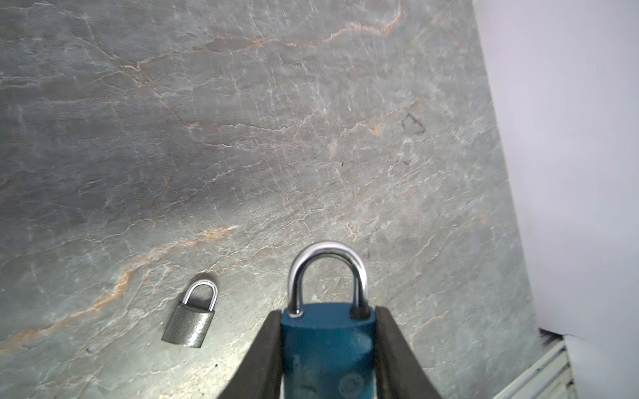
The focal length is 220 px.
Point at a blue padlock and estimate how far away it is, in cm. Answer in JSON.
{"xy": [327, 331], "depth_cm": 7.6}
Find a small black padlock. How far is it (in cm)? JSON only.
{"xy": [187, 327], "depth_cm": 19.1}
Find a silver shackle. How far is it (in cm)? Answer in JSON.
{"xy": [327, 248], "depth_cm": 8.7}
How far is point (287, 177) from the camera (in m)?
0.257
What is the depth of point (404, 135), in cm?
34.2
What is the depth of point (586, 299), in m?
0.404
